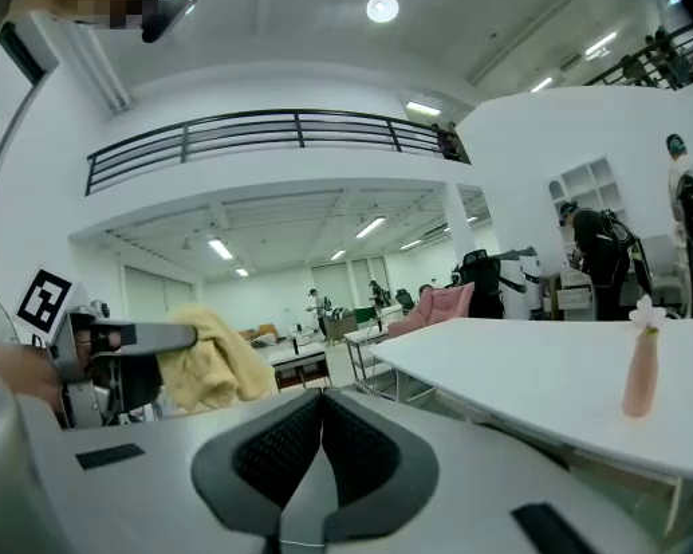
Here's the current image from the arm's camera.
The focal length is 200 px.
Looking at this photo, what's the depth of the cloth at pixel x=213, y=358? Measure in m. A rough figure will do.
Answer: 0.2 meters
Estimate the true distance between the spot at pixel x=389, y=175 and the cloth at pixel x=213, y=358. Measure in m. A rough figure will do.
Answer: 2.9 meters
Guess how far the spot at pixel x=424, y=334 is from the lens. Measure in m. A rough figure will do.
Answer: 1.0 meters
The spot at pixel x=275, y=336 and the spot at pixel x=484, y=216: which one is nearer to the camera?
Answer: the spot at pixel x=484, y=216
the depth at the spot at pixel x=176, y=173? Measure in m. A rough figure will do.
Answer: 1.7 meters
